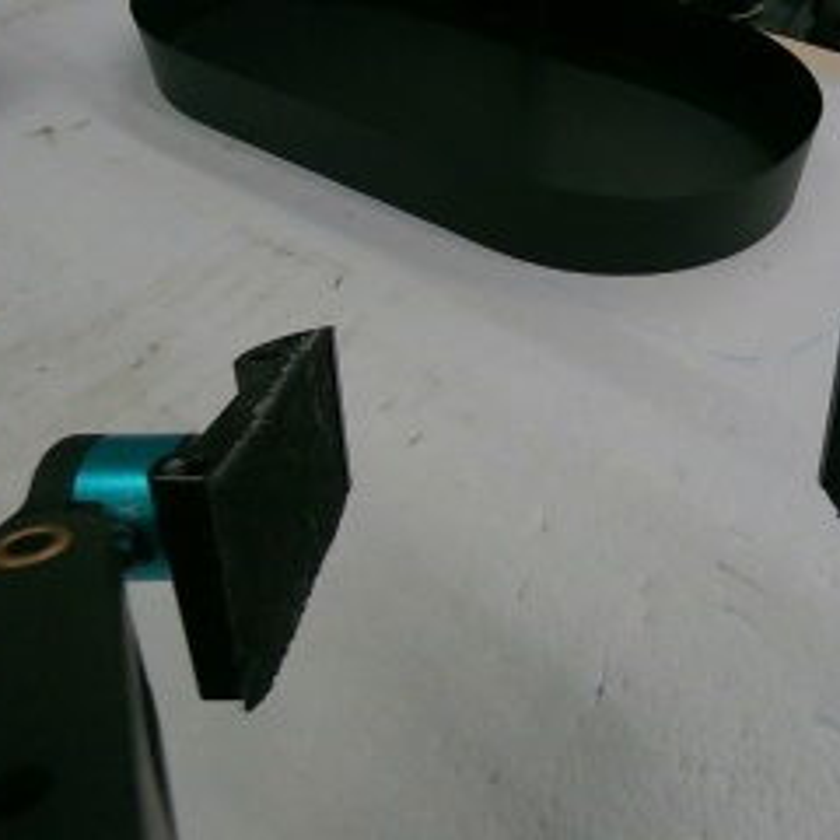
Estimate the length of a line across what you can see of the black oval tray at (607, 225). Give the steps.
True span ≈ 22.3 cm
Opposite edges: (229, 136), (813, 136)
Apparent span = 813 − 229 = 584 px
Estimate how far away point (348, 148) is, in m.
0.265
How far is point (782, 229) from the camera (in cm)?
26.8
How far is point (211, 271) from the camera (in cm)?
24.5
